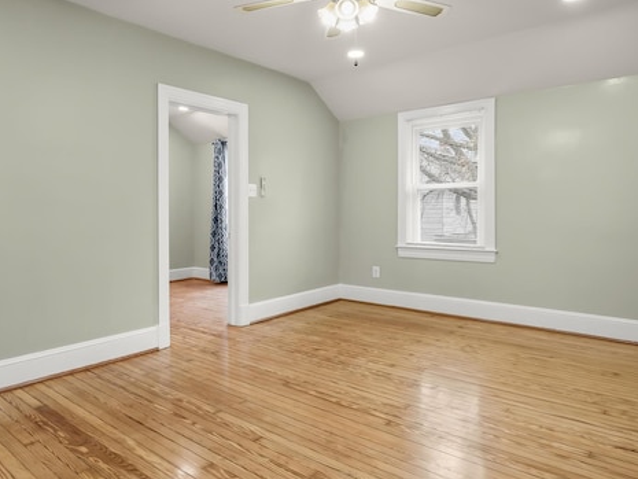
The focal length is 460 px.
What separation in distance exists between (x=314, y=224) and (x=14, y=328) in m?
3.30

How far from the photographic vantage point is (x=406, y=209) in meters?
5.38

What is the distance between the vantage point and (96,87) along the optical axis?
10.8ft

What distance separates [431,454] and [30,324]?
2.62m

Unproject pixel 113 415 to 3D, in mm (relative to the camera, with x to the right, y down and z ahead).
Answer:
(-1176, 998, 2584)

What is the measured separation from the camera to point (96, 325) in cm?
338

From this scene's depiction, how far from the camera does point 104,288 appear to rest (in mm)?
3413

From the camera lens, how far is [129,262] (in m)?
3.57

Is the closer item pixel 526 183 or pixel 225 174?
pixel 526 183

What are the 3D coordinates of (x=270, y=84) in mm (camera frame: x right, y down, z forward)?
(-518, -1655, 4760)

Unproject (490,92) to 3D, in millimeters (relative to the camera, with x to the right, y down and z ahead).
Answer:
(1740, -1503, 4686)

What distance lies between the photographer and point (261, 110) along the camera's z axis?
4.65m

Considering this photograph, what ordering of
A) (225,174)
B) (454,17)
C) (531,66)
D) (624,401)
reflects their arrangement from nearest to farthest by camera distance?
(624,401) → (454,17) → (531,66) → (225,174)

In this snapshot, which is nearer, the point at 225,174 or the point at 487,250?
the point at 487,250

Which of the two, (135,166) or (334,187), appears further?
(334,187)

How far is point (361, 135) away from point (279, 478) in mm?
4366

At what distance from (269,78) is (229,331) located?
8.64ft

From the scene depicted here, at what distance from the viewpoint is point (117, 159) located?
136 inches

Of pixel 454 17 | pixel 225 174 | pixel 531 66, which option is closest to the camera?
pixel 454 17

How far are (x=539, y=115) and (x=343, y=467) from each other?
386 centimetres

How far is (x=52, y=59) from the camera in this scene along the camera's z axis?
3.03 m

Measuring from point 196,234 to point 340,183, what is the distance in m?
3.29

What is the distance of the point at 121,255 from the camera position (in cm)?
351
